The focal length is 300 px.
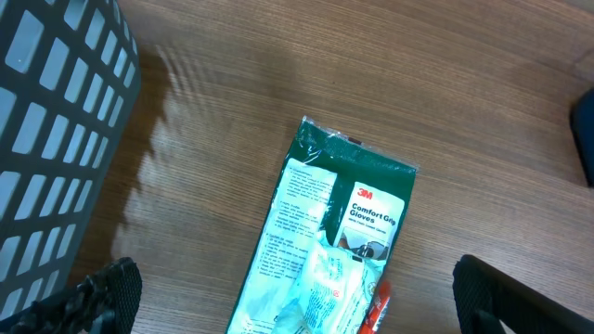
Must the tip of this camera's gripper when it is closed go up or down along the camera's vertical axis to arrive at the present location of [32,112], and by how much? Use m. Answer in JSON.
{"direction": "up", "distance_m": 0.062}

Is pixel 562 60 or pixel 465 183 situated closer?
pixel 465 183

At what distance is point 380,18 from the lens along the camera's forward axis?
34.9cm

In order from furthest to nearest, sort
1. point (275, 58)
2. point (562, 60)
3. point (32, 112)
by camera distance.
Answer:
point (562, 60) > point (275, 58) > point (32, 112)

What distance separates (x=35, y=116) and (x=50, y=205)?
6.7 cm

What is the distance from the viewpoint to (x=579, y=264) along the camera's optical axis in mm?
345

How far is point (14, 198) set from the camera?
0.16 m

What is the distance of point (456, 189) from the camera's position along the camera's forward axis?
33.5 cm

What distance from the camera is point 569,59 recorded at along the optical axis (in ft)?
1.24

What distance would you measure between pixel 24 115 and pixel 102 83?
73 millimetres

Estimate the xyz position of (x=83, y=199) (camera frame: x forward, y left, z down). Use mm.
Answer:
(236, 170, 26)

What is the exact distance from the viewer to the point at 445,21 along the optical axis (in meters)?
0.36

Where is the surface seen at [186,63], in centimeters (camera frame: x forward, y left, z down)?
(31.2, 11.7, -10.8)

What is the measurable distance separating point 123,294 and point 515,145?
0.41 m

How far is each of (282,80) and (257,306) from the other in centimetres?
22.8

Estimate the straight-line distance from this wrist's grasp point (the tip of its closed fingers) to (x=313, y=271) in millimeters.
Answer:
183

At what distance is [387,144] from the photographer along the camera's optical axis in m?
0.33

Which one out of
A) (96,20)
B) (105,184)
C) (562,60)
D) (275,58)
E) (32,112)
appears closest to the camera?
(32,112)

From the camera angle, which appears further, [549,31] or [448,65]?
[549,31]

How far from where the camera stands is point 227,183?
0.993 ft

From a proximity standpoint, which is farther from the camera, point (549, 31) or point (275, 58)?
point (549, 31)

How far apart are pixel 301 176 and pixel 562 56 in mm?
373

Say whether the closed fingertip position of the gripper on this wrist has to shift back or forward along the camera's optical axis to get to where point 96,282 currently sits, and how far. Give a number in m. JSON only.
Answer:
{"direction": "back", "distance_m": 0.020}

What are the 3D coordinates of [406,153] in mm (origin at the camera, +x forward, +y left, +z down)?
(333, -120, -16)

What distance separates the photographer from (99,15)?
0.618 feet

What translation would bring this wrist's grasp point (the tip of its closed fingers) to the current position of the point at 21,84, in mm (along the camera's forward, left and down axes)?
(47, 130, -73)

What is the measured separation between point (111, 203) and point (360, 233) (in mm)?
243
